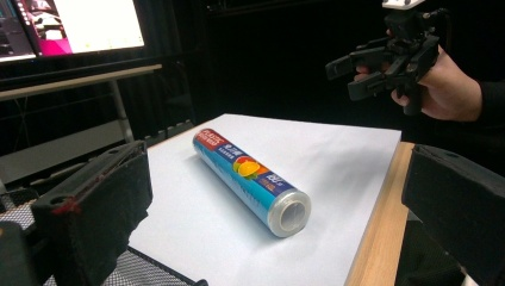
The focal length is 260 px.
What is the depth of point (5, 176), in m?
1.611
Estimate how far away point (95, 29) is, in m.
1.710
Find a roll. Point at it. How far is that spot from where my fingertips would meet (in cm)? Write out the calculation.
Where the fingertips would meet: pixel (274, 160), depth ~ 11.4 cm
Roll: pixel (275, 200), depth ~ 29.7 cm
Forward = object depth - fingertip depth = 29.7 - 11.4 = 18.3 cm
Right of the fingertips ~ 1.7 cm
Down from the fingertips ~ 5.8 cm
Total distance = sqrt(forward**2 + right**2 + down**2) = sqrt(18.3**2 + 1.7**2 + 5.8**2) = 19.3 cm
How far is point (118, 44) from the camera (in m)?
1.819
